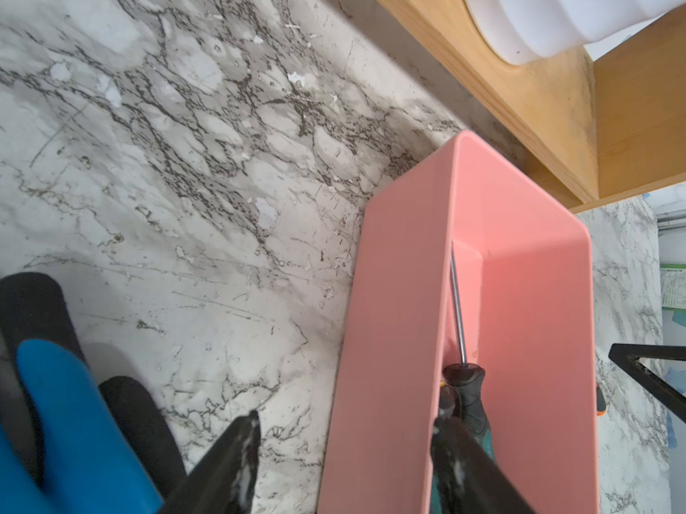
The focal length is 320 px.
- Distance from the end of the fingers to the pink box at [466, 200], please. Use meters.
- roughly 0.173 m
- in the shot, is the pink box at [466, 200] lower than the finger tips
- no
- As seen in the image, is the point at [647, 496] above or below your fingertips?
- below
